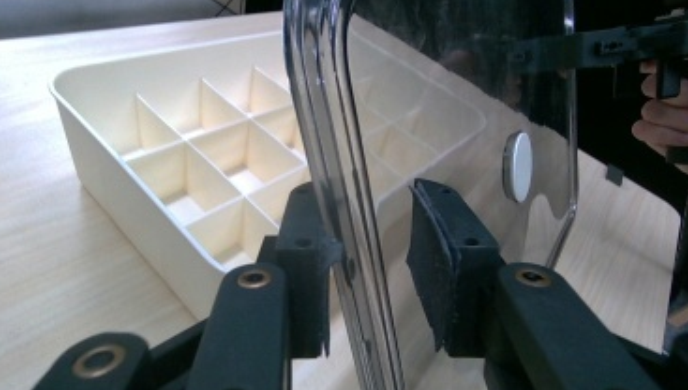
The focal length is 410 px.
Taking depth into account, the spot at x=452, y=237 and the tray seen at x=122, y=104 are 28.8cm apart.
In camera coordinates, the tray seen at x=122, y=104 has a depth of 29.0cm.
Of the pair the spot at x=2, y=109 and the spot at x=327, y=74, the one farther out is the spot at x=2, y=109.
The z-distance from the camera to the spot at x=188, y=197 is 29.9cm.
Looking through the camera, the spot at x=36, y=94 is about 33.4cm away.
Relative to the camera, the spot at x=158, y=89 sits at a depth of 30.6cm.
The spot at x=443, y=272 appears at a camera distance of 8.2cm.
